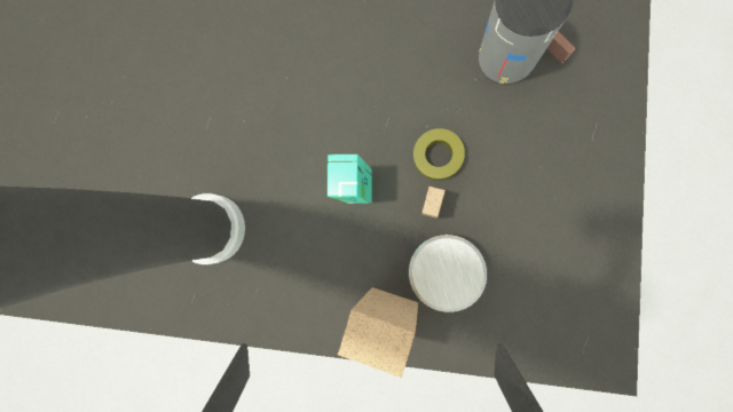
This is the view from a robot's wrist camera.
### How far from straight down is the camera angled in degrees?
10

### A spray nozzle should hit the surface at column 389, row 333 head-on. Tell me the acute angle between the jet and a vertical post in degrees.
0

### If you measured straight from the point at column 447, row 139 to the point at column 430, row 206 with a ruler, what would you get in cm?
9.2

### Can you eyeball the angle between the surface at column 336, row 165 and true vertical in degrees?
90

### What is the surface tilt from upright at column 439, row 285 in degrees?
90

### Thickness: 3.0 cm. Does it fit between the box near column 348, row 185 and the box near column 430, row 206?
Yes

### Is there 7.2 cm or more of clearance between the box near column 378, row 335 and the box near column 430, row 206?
Yes

